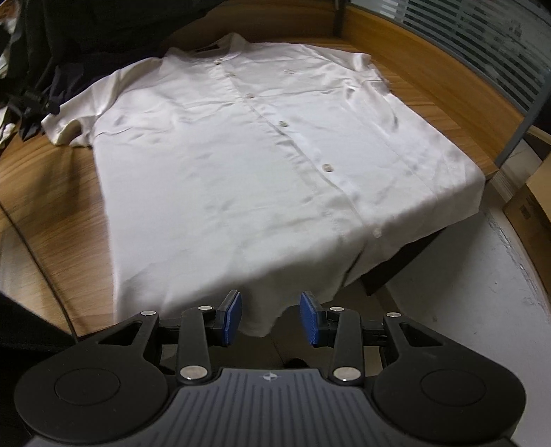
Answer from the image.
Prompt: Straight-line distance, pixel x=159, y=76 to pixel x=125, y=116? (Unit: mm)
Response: About 153 mm.

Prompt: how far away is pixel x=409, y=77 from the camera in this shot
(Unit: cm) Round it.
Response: About 50 cm.

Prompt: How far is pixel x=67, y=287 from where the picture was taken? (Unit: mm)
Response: About 198 mm.

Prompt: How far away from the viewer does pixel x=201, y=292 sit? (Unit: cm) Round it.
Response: About 21 cm.

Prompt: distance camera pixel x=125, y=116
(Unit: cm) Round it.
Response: About 34 cm.

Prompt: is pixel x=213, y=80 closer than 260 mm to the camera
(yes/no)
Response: No.

